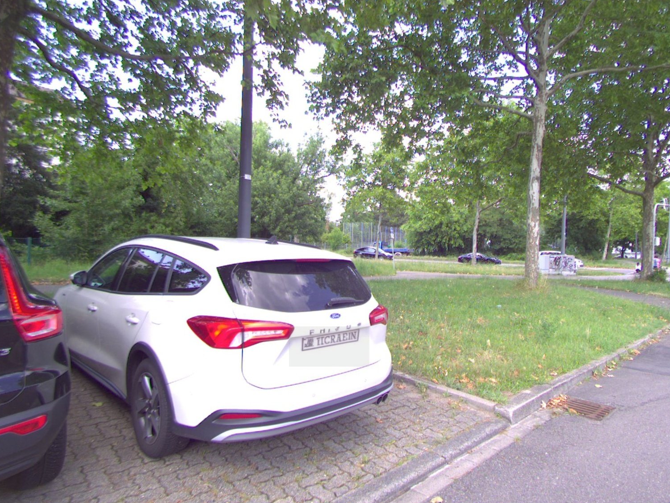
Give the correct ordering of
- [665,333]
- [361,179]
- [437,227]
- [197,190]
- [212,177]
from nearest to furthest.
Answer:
[665,333] < [197,190] < [212,177] < [361,179] < [437,227]

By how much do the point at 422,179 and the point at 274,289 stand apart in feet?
114

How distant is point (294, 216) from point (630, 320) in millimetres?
22435

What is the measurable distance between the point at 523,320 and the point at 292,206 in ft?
67.7

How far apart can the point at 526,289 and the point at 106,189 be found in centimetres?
1533

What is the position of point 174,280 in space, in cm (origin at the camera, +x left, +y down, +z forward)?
(117, 20, 330)

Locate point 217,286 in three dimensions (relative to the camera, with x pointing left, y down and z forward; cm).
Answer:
(76, 22, 292)

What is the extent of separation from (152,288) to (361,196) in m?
37.9

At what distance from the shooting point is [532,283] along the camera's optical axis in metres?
12.7

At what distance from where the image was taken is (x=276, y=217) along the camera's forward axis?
2605 centimetres

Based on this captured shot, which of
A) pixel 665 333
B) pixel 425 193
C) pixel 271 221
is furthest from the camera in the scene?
pixel 425 193

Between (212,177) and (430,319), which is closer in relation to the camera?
(430,319)

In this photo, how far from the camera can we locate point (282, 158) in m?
27.6

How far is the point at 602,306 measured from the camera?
9.82 m

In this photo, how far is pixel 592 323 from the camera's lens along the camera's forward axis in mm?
7811

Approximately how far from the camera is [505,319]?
777 cm

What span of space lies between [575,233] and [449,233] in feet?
63.8

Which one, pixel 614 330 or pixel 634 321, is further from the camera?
pixel 634 321

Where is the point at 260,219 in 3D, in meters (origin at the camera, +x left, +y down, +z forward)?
(4.17, -1.73, 25.00)

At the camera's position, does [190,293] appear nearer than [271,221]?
Yes

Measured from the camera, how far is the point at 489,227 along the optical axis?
60.9 metres

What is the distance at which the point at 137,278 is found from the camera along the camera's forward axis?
145 inches

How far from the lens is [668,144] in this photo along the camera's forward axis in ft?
62.5
